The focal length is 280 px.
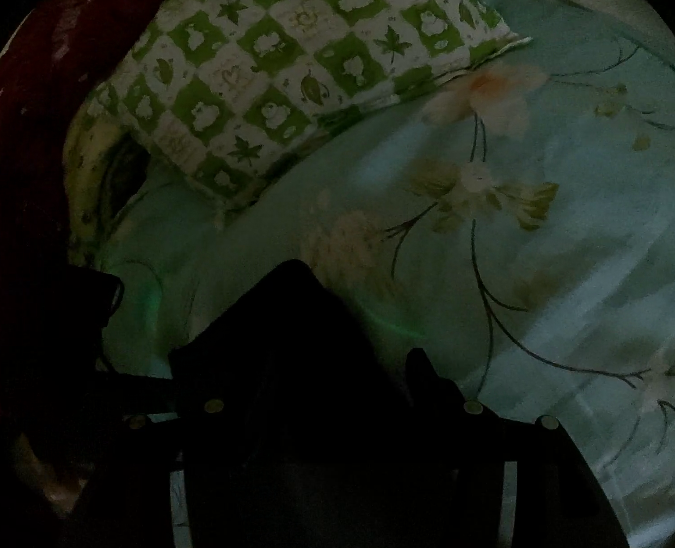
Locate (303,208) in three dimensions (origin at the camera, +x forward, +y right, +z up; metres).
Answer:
(0.166, -0.021, 0.040)

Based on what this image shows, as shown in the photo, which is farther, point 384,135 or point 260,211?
point 260,211

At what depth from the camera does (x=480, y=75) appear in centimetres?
13.3

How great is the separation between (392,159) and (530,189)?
3.09 inches

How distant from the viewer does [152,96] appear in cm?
13.8

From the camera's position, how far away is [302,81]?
0.482 feet

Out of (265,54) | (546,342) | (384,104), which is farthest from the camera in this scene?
(384,104)

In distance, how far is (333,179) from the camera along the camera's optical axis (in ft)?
0.536

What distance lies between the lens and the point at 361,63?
0.139m

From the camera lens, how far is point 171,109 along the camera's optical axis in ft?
0.484

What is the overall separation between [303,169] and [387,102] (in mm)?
75

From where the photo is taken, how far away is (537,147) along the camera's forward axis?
103 mm

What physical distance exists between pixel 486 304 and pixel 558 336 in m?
0.035

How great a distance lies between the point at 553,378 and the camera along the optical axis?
7.7cm

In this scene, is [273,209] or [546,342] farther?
[273,209]

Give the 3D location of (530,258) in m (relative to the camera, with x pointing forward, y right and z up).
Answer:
(0.095, 0.080, 0.007)

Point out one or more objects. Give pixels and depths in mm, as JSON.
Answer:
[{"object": "green-and-white checked pillow", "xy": [274, 90], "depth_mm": 150}]

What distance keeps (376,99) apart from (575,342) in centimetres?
18.0
